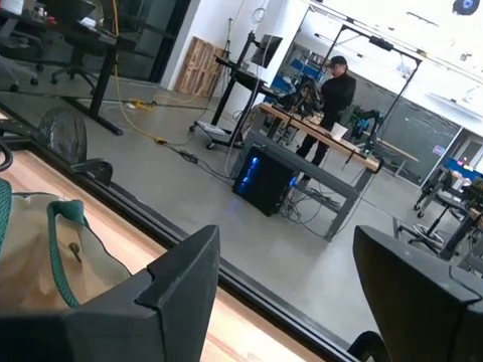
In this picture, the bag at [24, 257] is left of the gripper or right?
left
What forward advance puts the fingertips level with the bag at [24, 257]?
~147 millimeters
